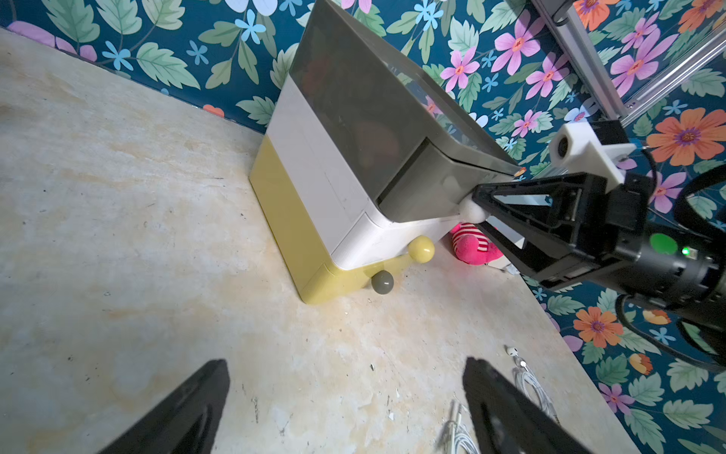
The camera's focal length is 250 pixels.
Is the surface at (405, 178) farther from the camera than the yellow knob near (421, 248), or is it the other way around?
the yellow knob near (421, 248)
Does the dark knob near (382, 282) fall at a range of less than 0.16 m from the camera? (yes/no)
no
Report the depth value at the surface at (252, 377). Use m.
about 0.216 m
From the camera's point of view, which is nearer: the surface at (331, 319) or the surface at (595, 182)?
the surface at (595, 182)
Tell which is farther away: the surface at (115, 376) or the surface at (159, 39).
the surface at (159, 39)
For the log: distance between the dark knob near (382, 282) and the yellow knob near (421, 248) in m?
about 0.068 m
